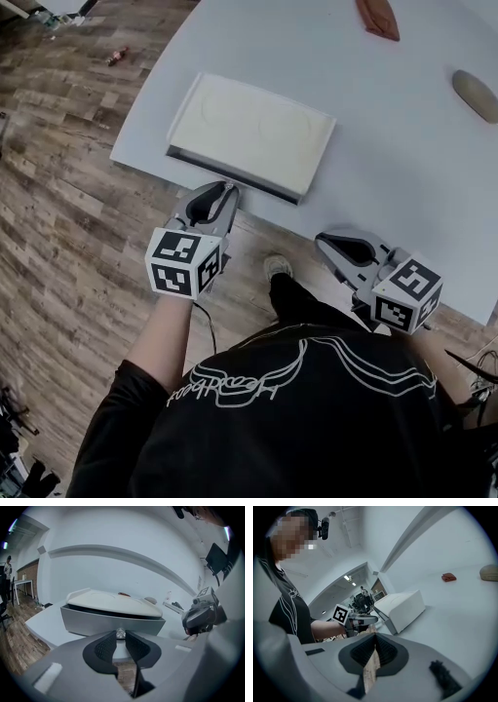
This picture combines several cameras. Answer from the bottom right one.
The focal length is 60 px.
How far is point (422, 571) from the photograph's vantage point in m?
0.751

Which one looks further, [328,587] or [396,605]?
[328,587]

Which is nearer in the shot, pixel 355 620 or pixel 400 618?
pixel 400 618

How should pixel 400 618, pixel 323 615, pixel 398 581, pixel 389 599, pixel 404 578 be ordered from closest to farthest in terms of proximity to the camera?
pixel 400 618 → pixel 389 599 → pixel 404 578 → pixel 398 581 → pixel 323 615

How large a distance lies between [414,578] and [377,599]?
380.3 cm

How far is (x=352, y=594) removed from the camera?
15.772 ft

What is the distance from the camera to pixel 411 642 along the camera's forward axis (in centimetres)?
6.1

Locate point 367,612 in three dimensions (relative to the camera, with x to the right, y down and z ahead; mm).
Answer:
(-390, 440, 2723)

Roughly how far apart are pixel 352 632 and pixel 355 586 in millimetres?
5108

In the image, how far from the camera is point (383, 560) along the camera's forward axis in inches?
54.56

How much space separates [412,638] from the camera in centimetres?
12.3

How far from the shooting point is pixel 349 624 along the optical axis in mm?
203

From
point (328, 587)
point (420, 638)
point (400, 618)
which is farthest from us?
point (328, 587)

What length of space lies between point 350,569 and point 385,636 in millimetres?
2455

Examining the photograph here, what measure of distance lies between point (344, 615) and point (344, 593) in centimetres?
526.6

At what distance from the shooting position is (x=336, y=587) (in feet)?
14.409

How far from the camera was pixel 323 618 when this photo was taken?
429.6 cm

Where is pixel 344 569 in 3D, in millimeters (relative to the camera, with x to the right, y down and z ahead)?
(-1180, -1308, 1852)

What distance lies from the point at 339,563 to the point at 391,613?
106.81 inches

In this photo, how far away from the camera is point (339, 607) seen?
204mm

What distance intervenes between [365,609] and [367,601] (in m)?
0.336

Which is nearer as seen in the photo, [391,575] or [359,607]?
[391,575]

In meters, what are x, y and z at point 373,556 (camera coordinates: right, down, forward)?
(-0.098, -1.651, 1.700)
